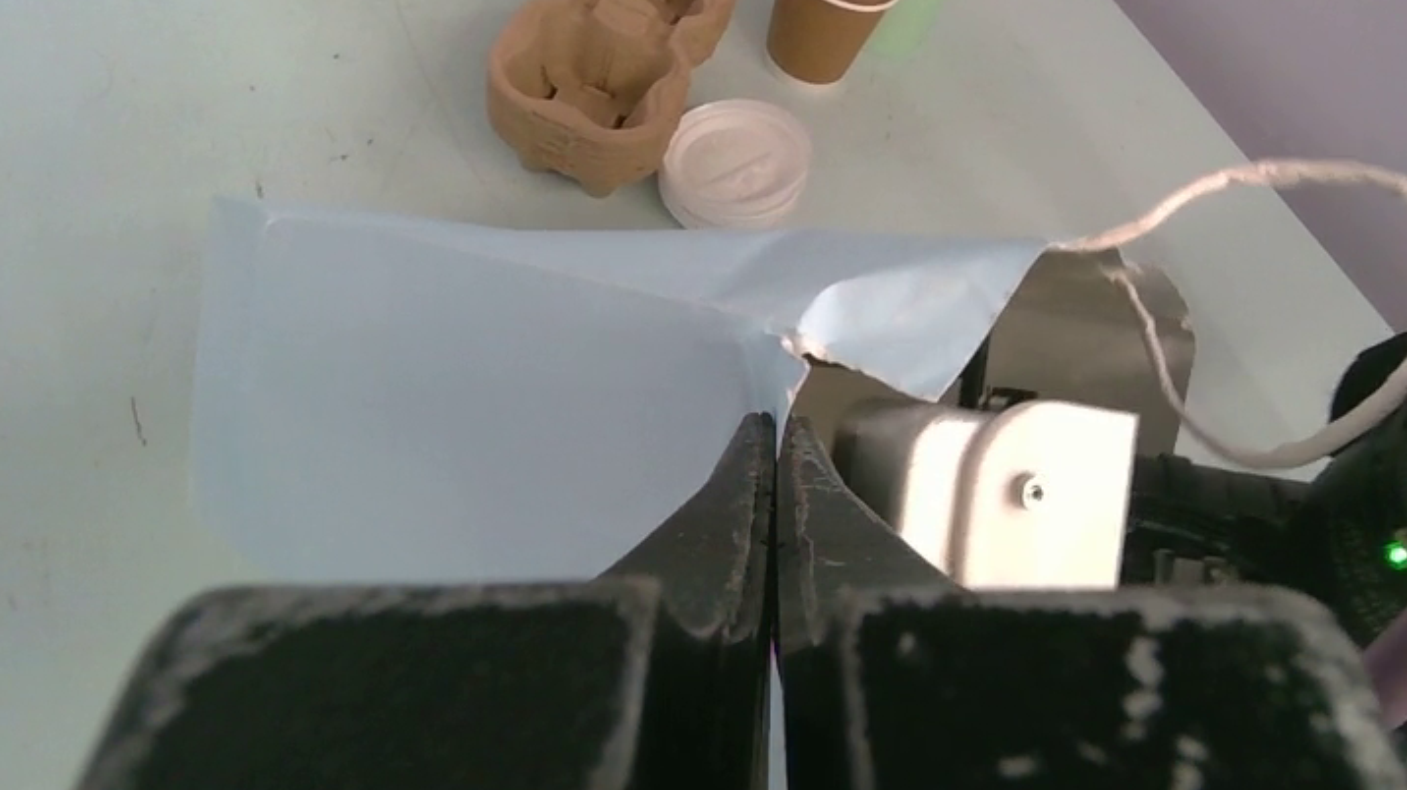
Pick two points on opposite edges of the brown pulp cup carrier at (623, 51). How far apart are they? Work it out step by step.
True size ~ 10.4 cm
Edges: (526, 4), (688, 83)
Size in pixels = sqrt((688 - 526)**2 + (83 - 4)**2) = 180 px
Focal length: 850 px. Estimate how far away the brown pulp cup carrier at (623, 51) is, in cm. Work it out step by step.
Depth = focal length * true size / size in pixels = 850 * 10.4 / 180 = 49.1 cm
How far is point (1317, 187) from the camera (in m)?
0.80
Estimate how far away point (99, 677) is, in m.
0.33
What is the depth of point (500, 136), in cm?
48.3
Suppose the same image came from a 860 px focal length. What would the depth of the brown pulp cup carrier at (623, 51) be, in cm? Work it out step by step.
Depth = focal length * true size / size in pixels = 860 * 10.4 / 180 = 49.7 cm
